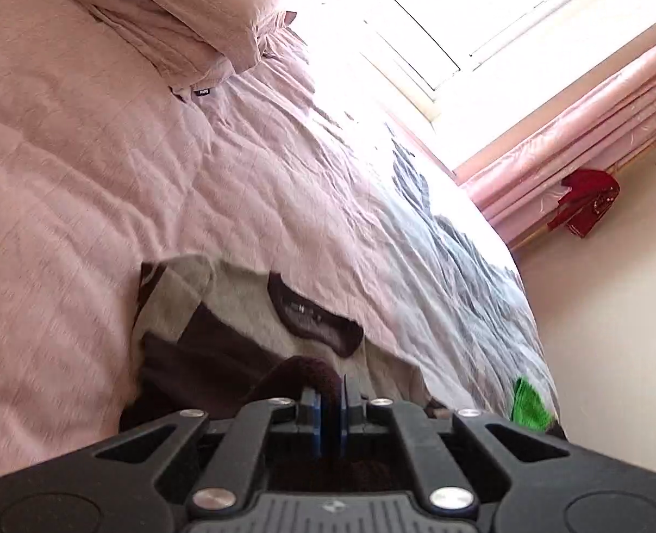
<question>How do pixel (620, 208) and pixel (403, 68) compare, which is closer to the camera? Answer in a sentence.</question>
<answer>Comparing pixel (620, 208) and pixel (403, 68), the smaller distance from the camera belongs to pixel (620, 208).</answer>
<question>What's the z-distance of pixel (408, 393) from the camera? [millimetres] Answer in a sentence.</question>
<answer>Relative to the camera, pixel (408, 393) sits at a depth of 547 millimeters.</answer>
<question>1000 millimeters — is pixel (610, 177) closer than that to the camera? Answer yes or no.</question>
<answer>no</answer>
